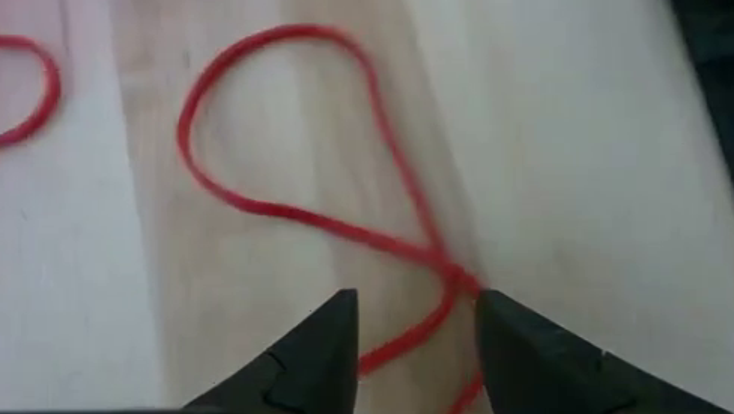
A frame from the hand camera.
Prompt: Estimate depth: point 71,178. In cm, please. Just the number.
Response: 12.0

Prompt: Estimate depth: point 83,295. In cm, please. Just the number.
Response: 11.5

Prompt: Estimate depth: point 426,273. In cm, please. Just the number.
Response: 11.5

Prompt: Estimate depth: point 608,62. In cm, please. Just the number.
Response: 12.4

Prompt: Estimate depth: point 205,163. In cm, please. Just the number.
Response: 12.0

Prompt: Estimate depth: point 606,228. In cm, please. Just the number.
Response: 11.6

